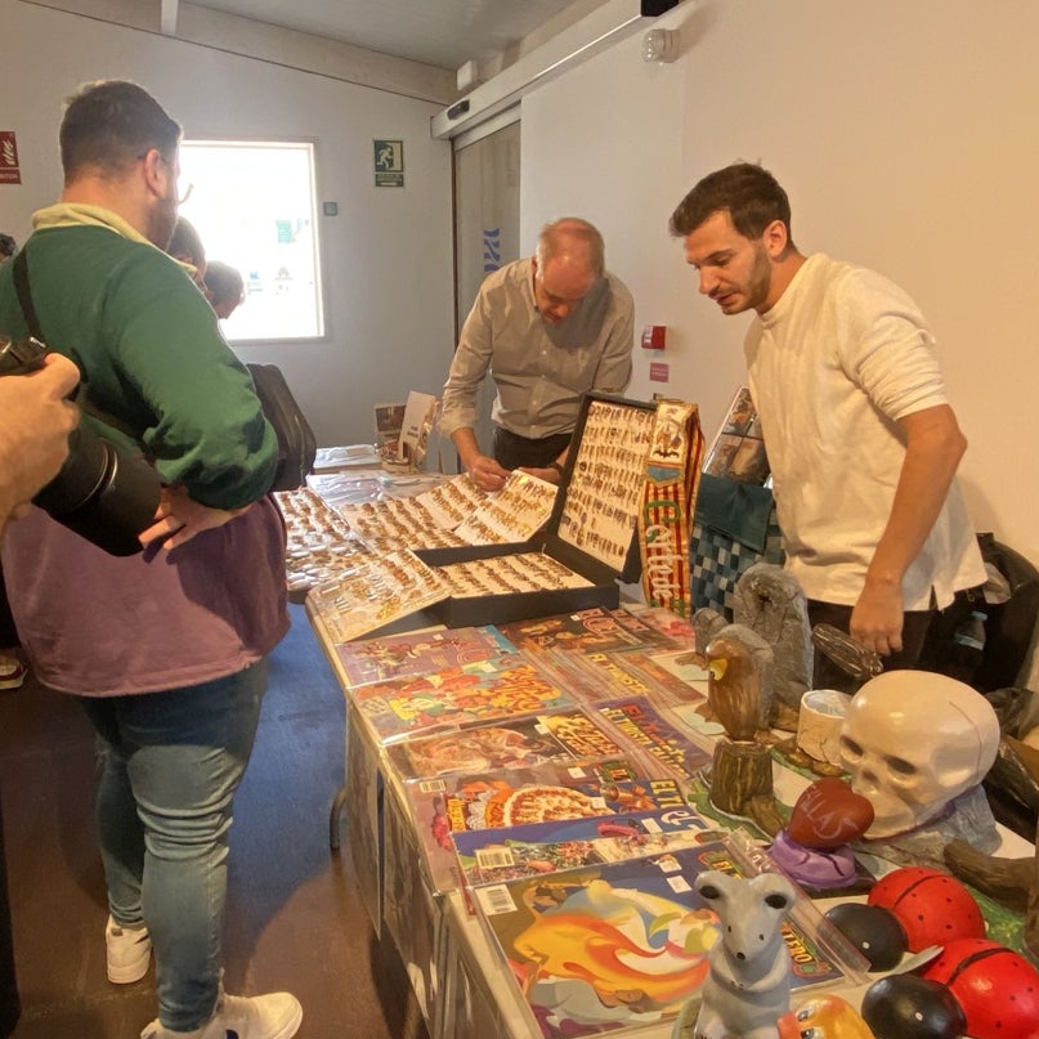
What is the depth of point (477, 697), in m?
1.150
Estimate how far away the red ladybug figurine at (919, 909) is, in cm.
71.2
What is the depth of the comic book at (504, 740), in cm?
101.5
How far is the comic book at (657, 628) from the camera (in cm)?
137.2
